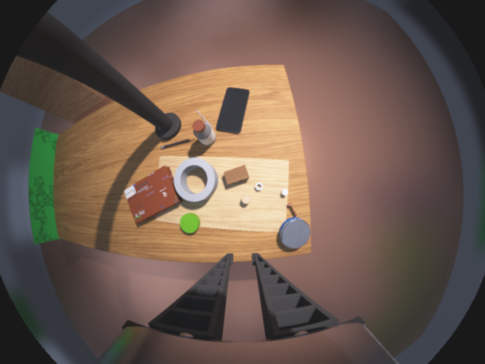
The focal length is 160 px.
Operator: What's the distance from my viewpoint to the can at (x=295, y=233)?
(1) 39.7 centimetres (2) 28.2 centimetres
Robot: (1)
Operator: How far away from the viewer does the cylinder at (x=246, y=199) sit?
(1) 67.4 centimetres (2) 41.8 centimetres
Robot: (2)
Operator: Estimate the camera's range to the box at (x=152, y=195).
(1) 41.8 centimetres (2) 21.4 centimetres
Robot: (1)
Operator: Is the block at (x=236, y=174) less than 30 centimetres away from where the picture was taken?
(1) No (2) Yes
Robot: (1)
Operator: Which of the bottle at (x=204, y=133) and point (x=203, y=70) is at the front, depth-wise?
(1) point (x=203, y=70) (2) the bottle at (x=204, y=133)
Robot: (2)
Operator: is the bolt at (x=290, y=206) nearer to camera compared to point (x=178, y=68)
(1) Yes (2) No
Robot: (1)
